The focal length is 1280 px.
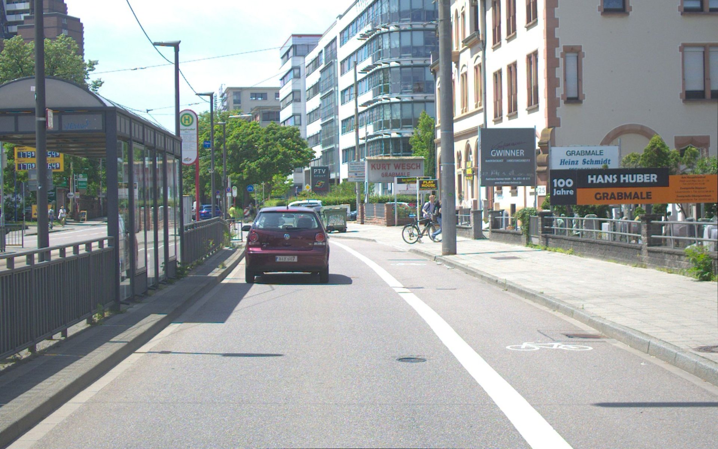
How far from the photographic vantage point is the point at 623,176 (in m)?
35.8

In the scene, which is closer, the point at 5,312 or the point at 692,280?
the point at 5,312

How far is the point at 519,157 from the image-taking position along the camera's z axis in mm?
48808

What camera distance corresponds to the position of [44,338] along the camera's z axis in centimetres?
1182

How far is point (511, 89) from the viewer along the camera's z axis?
2281 inches

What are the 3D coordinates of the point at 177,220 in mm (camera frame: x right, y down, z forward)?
(-3067, 13, 21872)

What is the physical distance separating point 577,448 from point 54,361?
17.7 ft

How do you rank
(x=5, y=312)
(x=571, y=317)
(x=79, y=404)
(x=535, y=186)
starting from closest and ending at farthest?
(x=79, y=404)
(x=5, y=312)
(x=571, y=317)
(x=535, y=186)

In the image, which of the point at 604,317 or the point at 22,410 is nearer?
the point at 22,410

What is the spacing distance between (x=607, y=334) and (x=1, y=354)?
785 cm

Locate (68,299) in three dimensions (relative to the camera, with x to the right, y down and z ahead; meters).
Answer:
(-2.89, 0.80, 12.84)

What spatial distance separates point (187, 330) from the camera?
15727 mm

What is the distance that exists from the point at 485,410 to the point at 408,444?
58.6 inches

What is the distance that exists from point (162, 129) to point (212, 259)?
30.0 feet

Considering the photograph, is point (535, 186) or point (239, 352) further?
point (535, 186)

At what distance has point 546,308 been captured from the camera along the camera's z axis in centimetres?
1925

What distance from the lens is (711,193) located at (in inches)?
1408

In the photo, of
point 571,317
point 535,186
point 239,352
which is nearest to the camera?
point 239,352

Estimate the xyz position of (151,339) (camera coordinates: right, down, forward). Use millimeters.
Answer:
(-2211, 1283, 13829)

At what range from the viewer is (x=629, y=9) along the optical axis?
5077 cm

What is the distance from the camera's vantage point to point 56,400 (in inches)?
372

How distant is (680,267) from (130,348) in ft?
44.0

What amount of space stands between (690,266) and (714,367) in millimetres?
11790
